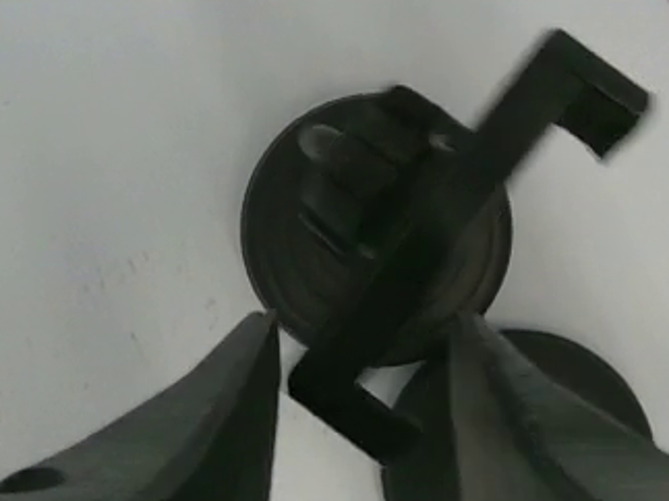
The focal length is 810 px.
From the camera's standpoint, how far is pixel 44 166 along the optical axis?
35.6 cm

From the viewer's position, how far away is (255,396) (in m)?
0.118

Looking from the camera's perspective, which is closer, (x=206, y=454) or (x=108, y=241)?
(x=206, y=454)

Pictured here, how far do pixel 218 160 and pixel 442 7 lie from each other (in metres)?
0.120

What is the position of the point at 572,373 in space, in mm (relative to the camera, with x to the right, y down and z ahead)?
(98, 50, 328)

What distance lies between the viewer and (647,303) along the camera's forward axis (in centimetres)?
34.0

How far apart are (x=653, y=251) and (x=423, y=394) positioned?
11.7 centimetres

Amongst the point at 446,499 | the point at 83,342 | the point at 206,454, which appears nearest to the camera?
the point at 206,454

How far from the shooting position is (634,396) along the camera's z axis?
13.03 inches

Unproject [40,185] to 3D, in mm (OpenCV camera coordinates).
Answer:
(-127, -28, 355)

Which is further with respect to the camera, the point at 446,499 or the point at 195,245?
the point at 195,245

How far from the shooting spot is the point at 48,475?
80 millimetres

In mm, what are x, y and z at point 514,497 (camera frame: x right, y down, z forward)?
(19, 26, 85)

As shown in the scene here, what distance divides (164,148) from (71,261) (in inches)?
2.47

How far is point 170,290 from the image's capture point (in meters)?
0.348

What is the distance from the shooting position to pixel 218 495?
0.297 feet

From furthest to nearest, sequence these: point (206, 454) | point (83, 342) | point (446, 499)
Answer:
point (83, 342)
point (446, 499)
point (206, 454)

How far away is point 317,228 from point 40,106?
0.443ft

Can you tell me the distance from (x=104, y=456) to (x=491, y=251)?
269 mm

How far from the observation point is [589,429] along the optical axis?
0.296ft

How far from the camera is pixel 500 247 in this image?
0.338m

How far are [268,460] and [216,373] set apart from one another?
0.087 feet

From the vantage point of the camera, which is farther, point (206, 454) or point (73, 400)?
point (73, 400)
